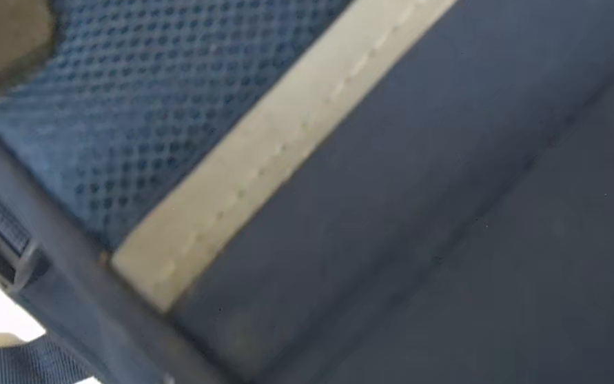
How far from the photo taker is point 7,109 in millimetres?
61

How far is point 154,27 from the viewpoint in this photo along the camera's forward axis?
0.063 m

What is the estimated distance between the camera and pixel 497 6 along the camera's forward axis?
6.2 cm

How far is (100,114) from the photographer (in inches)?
2.37

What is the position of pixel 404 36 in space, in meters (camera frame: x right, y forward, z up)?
(0.011, 0.062, 0.018)

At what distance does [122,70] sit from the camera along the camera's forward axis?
0.061 meters

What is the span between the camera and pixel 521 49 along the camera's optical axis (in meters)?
0.061

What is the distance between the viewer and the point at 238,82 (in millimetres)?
61

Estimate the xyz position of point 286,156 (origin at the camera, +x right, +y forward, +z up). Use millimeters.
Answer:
(-3, 59, 4)

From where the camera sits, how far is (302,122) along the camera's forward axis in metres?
0.060

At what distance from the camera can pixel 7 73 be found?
0.189 ft
